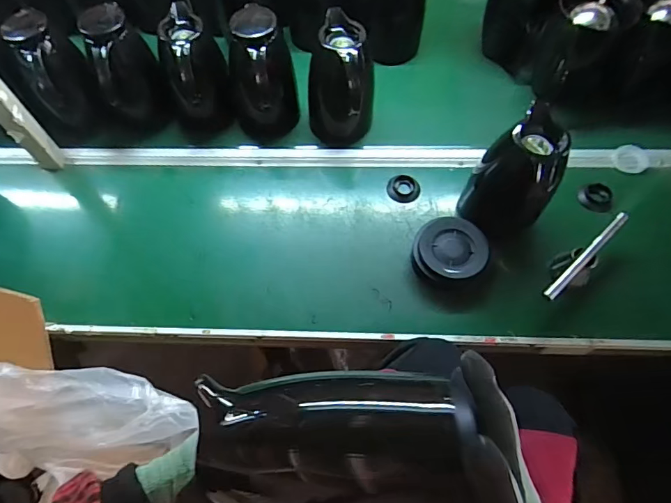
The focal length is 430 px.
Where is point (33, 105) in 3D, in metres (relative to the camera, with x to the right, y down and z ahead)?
(-0.588, -0.284, 0.814)

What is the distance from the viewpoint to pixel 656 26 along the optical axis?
798 mm

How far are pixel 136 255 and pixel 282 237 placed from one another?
313mm

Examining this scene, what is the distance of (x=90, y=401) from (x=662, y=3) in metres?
1.124

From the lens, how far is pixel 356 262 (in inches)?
29.77

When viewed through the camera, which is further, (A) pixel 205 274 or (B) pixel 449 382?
(A) pixel 205 274

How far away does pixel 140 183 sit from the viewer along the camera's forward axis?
34.83 inches

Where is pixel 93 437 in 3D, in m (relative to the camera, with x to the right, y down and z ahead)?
(-0.330, 0.253, 0.573)

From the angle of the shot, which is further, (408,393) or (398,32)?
(398,32)

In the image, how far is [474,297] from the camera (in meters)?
0.698

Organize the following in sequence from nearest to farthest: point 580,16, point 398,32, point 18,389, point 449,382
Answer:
point 449,382
point 18,389
point 580,16
point 398,32

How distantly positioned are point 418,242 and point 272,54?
0.397 metres

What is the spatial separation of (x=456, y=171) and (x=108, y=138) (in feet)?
2.321

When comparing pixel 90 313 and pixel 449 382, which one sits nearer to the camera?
pixel 449 382

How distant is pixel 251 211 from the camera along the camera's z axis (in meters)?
0.794

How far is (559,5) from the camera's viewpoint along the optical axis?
78.8 centimetres

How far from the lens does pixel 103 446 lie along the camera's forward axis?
1.900 ft

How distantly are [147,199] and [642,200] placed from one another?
3.192 ft

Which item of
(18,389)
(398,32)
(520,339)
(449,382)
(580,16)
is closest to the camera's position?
(449,382)

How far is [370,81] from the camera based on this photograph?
0.816m

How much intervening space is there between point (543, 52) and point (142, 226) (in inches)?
33.69

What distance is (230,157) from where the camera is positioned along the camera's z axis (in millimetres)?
845

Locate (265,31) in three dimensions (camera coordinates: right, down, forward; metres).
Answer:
(-0.116, -0.363, 0.710)
